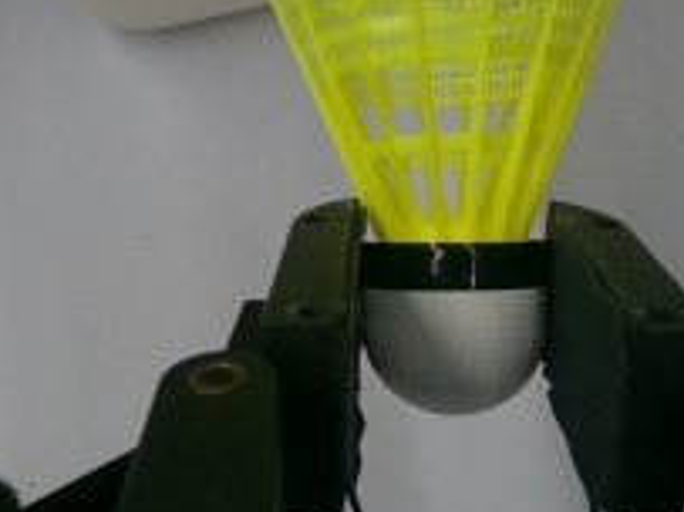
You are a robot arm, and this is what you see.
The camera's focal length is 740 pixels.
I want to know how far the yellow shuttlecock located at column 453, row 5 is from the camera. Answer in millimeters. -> ~82 mm
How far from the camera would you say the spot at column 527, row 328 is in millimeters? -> ~93 mm
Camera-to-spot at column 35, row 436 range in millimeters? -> ~208 mm
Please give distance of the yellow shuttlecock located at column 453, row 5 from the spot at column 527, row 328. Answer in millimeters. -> ~41 mm
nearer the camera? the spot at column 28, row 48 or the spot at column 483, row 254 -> the spot at column 483, row 254
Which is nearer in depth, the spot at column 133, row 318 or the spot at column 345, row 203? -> the spot at column 345, row 203
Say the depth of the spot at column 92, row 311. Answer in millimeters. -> ~216 mm
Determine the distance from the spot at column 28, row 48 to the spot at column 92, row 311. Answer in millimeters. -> ~97 mm
